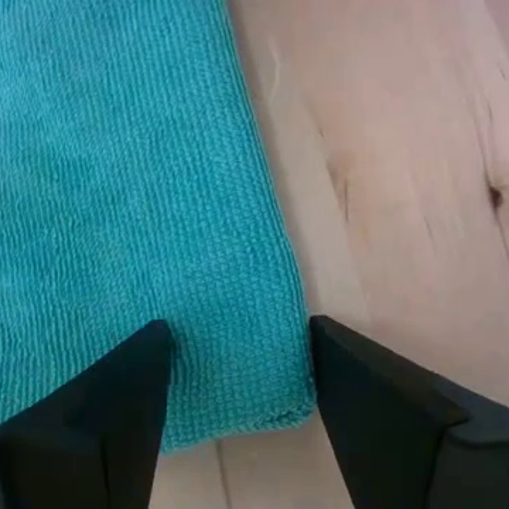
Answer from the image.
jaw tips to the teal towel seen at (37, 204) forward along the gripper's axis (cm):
2.7
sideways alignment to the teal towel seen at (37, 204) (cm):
left by 5.3
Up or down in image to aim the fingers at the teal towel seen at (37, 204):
up
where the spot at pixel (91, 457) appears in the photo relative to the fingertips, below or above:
below
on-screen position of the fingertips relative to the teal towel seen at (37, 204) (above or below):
below
